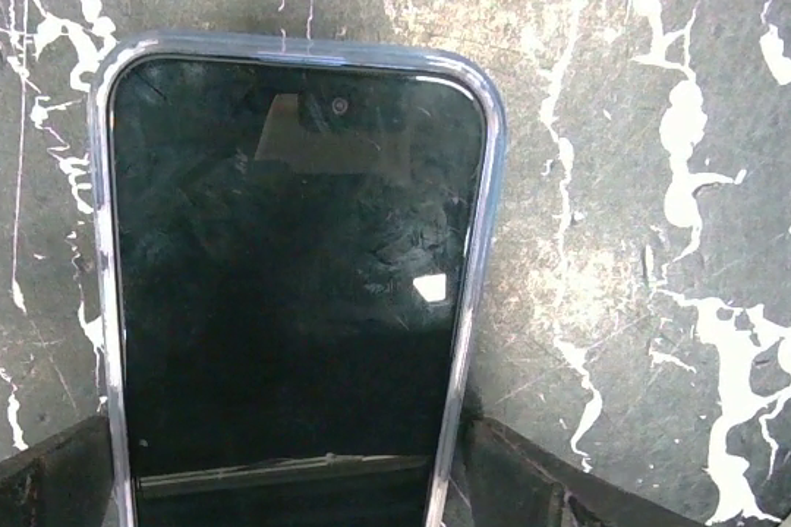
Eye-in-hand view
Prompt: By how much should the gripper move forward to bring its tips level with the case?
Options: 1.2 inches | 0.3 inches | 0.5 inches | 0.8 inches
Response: 1.2 inches

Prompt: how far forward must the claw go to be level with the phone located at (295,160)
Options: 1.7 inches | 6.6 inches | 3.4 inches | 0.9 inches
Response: 0.9 inches

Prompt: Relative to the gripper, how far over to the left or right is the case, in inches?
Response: 0.3 inches to the left

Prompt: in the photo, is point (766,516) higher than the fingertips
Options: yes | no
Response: no

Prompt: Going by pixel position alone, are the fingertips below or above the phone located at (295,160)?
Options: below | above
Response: below

